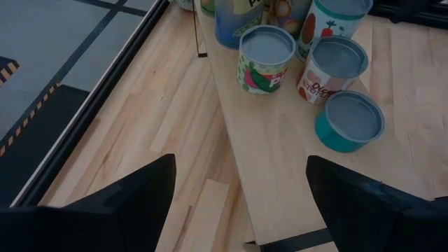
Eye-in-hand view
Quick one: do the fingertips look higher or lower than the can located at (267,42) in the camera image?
In the camera image, the fingertips appear lower than the can located at (267,42).
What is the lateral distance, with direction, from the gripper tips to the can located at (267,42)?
3.9 centimetres to the right, more or less.
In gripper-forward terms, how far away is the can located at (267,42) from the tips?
Roughly 19.2 centimetres.
